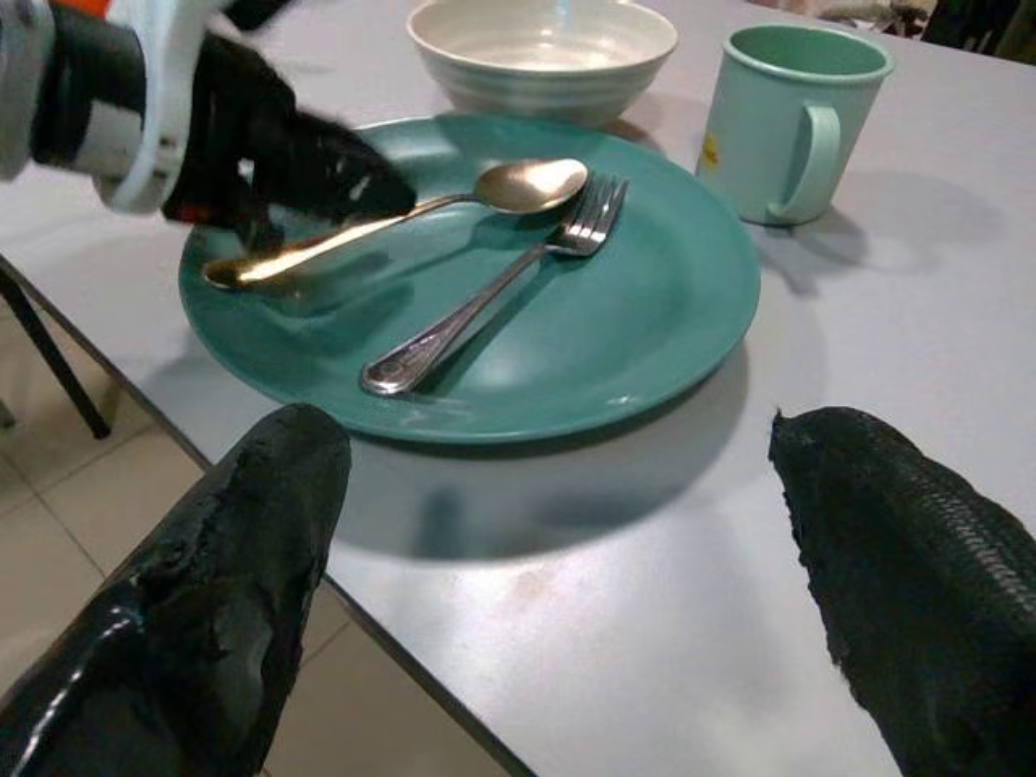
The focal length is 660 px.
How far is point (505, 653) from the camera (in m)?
0.181
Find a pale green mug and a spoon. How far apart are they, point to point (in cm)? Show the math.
Pale green mug: at (797, 88), depth ≈ 29.1 cm
Spoon: at (526, 186), depth ≈ 31.9 cm
Offset across the image ≈ 12.5 cm
Depth offset = 31.9 - 29.1 = 2.8 cm
Straight-line distance = sqrt(offset across the image^2 + depth offset^2) = sqrt(12.5^2 + 2.8^2) = 12.8 cm
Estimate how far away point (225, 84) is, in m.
0.206
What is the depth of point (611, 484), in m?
0.220
